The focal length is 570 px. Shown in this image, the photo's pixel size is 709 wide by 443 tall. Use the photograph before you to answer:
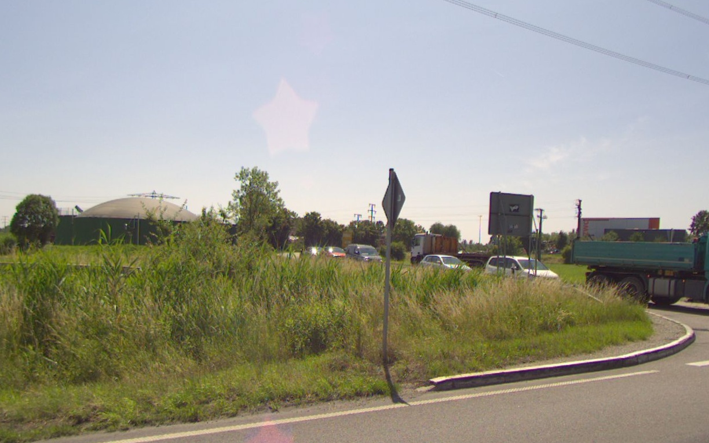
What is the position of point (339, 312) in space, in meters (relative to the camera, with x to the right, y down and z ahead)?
(-0.29, 1.58, 10.24)

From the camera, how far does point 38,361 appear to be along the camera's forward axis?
265 inches

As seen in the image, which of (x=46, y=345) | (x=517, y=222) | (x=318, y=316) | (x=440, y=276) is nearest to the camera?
(x=46, y=345)

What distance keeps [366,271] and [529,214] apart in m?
13.6

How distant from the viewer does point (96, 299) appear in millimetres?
8048

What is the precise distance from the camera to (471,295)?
12.3 meters

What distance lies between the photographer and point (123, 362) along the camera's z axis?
7284 millimetres

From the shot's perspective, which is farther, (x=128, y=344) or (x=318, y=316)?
(x=318, y=316)

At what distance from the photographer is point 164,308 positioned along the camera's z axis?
9209 millimetres

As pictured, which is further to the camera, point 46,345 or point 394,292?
point 394,292

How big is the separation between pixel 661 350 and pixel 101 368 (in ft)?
32.8

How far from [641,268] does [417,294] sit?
13479 mm

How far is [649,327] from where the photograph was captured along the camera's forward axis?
46.4 feet

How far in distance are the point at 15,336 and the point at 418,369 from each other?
17.6 feet

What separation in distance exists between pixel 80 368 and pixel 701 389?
7982 mm

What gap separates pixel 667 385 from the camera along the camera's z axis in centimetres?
782

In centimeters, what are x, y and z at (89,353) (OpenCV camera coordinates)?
(-344, 163, 700)

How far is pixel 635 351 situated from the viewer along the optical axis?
10.3 metres

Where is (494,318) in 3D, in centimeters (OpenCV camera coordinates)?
(279, 187, 1160)

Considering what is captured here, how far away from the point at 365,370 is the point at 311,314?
8.37 ft

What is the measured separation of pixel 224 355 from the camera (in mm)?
7912

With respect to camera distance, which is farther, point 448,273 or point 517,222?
point 517,222

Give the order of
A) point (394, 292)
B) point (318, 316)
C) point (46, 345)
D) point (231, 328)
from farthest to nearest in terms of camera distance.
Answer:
point (394, 292) → point (318, 316) → point (231, 328) → point (46, 345)
